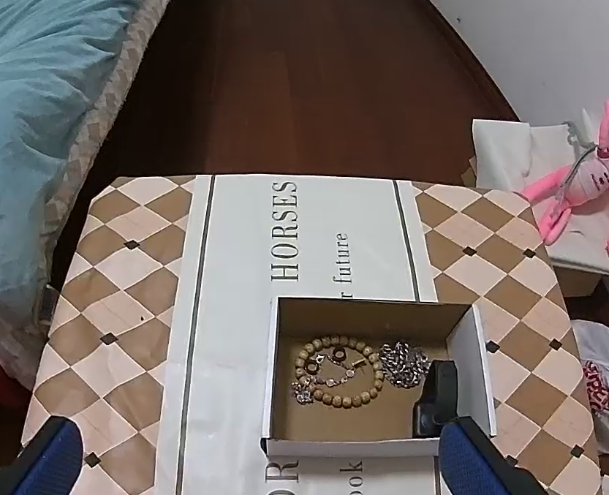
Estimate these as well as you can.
In camera coordinates, pixel x=317, y=335 has a depth of 41.7cm.
The estimated depth of the table seen at x=123, y=321 from the camera is 41.8cm.
The picture puts pixel x=14, y=290 at a depth of 40.9cm.
The direct distance between the table seen at x=123, y=321 and pixel x=91, y=329 works out to 3.6cm.
The distance between the lens and pixel x=583, y=288 is 89.4cm.
From the lens, pixel x=330, y=339 is about 41.4cm away.
The z-distance from the camera to pixel x=140, y=441 is 34.7cm.
